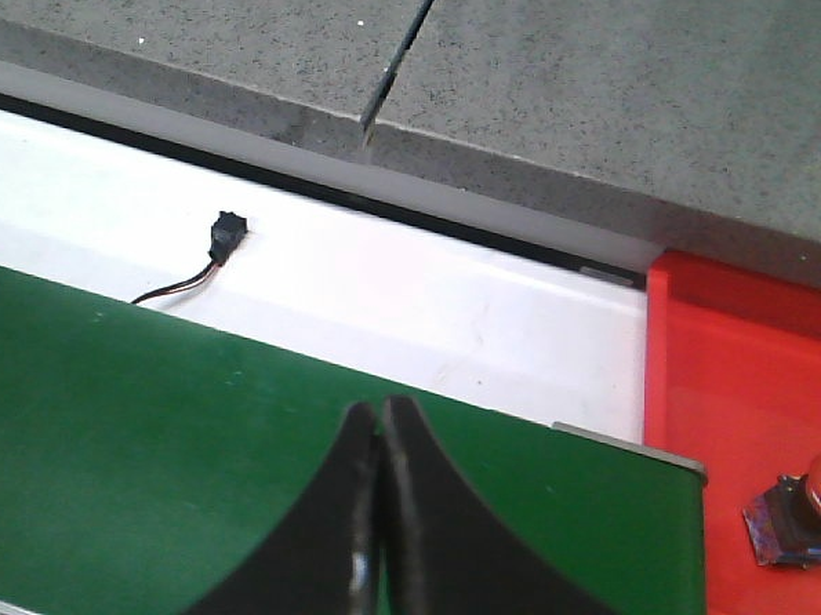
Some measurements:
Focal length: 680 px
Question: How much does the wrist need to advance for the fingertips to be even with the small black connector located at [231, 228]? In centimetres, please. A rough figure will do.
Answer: Around 37 cm.

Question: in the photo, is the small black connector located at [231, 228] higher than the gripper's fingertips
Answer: Yes.

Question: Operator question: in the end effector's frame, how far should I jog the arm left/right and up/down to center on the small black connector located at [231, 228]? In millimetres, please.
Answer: Left: 109 mm; down: 74 mm.

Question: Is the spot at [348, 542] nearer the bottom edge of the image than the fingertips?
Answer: Yes.

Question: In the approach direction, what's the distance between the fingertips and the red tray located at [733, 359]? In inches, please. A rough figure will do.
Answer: Around 13 in.

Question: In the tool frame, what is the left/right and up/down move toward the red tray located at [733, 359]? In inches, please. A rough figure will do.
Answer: Right: 9 in; down: 6 in.

